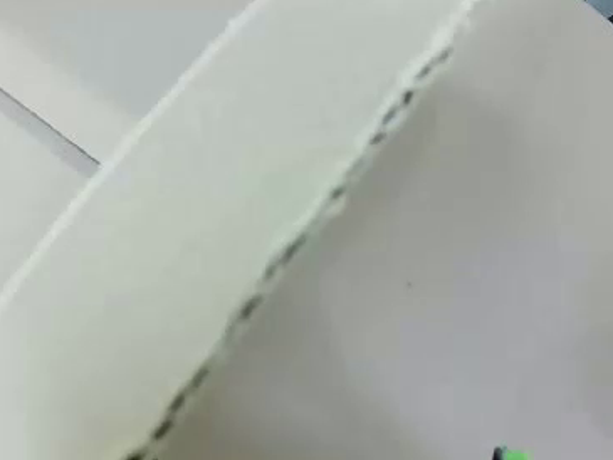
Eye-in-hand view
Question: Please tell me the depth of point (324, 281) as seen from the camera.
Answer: Roughly 264 mm

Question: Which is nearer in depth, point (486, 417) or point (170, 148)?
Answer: Point (170, 148)

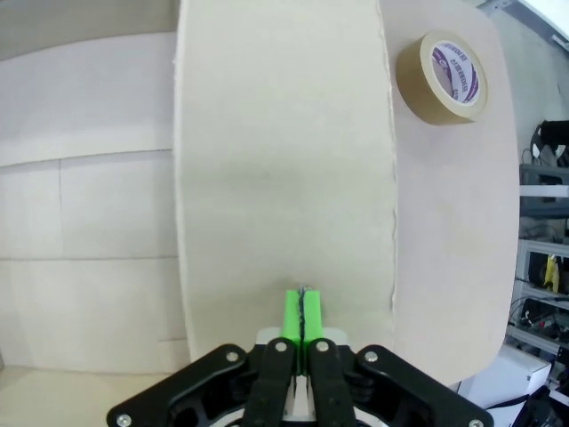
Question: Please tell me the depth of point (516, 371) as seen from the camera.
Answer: Roughly 1230 mm

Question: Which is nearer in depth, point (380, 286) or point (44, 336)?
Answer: Point (380, 286)

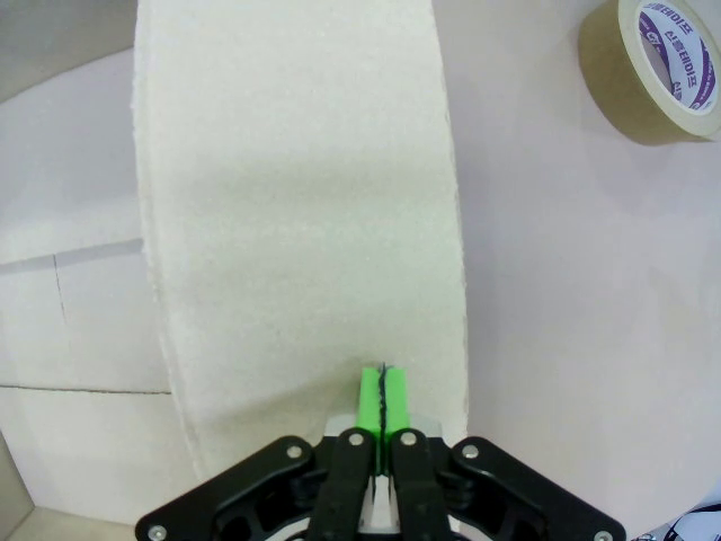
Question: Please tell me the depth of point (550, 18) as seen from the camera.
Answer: Roughly 206 mm

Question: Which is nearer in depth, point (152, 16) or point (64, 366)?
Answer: Point (152, 16)

